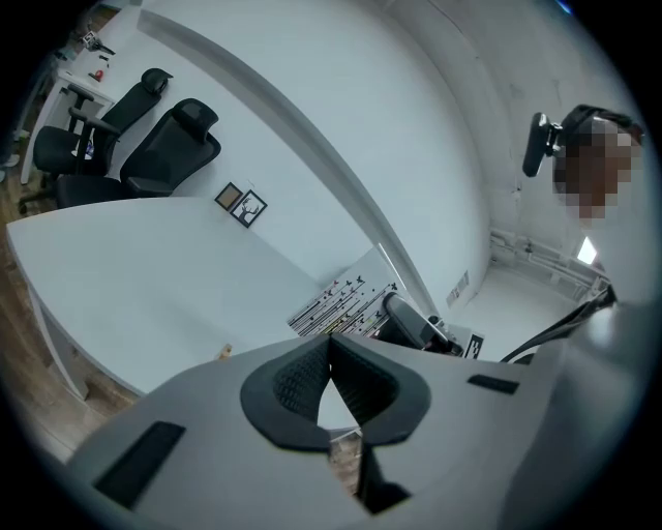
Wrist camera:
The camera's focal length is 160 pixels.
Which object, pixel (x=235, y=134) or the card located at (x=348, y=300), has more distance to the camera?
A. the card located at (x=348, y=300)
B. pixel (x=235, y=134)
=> B.
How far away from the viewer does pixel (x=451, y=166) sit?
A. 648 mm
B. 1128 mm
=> B.
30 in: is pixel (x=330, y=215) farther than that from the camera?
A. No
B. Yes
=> B.
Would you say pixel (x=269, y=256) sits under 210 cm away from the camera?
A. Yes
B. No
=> A.
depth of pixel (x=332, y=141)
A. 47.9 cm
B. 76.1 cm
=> B.
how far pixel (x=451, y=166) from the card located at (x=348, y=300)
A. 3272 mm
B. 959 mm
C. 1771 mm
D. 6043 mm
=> C.
